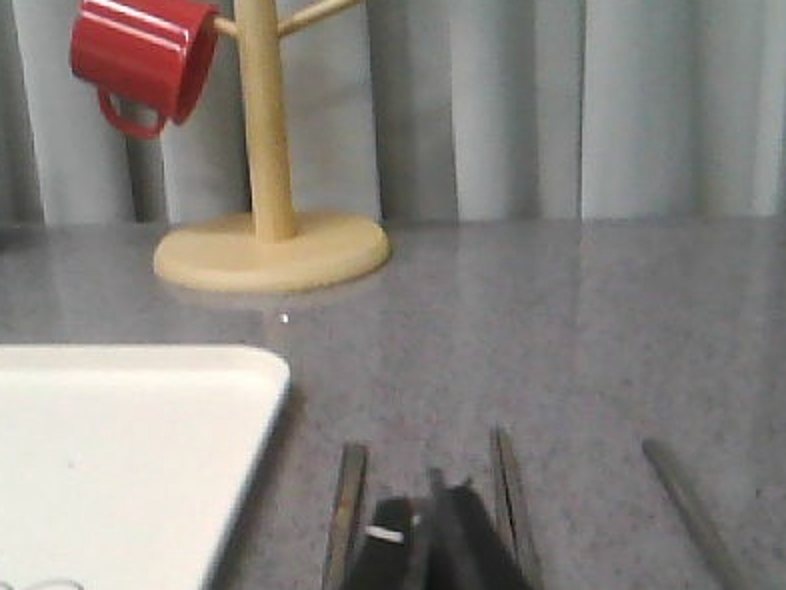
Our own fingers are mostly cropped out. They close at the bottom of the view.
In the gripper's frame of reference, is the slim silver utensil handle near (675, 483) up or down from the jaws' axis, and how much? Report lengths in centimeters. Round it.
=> Down 11 centimeters
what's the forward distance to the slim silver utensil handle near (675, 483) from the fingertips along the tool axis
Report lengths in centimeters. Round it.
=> 21 centimeters
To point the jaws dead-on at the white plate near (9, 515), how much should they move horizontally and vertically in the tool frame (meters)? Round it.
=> Left 0.15 meters / down 0.12 meters
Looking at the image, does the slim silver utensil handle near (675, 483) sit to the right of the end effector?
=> Yes
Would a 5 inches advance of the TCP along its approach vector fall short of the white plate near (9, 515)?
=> Yes
